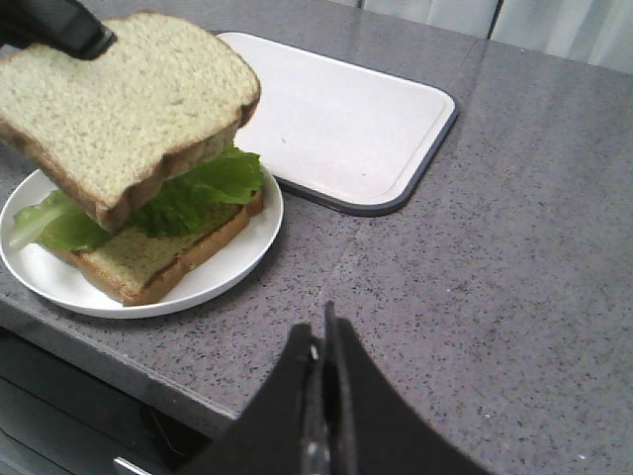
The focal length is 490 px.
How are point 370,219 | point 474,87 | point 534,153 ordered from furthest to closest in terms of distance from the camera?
point 474,87 > point 534,153 > point 370,219

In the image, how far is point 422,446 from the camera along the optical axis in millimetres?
66

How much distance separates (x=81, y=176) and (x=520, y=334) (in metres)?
0.270

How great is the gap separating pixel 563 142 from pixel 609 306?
0.215 metres

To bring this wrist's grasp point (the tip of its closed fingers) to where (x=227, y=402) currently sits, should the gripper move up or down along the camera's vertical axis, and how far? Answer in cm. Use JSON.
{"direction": "down", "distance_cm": 6.1}

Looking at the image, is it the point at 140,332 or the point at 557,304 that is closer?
the point at 140,332

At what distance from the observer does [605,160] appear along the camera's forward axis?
1.547 ft

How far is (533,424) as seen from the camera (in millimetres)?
266

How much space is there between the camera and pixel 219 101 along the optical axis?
27.8 centimetres

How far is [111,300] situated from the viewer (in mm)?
293

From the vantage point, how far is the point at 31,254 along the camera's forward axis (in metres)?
0.311

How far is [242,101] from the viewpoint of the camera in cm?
28.3

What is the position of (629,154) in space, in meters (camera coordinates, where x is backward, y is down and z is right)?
(-0.483, -0.070, 0.311)

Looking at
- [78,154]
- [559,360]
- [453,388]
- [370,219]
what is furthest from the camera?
[370,219]

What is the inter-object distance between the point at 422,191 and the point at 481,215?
0.050 meters

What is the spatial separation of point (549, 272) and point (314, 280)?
0.561ft

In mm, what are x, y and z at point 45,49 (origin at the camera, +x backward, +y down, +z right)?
(-264, -95, -144)

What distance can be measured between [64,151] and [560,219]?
36.0cm

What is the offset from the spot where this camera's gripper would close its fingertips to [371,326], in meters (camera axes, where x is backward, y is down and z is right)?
(-0.187, 0.030, 0.033)

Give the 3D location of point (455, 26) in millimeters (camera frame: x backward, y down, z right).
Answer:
(-699, -285, 202)

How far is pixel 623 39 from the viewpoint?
2.031ft

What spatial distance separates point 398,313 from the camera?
12.32 inches

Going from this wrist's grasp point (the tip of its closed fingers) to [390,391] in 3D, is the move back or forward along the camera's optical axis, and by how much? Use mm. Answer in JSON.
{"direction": "back", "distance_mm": 34}

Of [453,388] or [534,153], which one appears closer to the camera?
[453,388]

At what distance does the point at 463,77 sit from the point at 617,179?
0.214 meters

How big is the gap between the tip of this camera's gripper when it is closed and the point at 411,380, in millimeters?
179
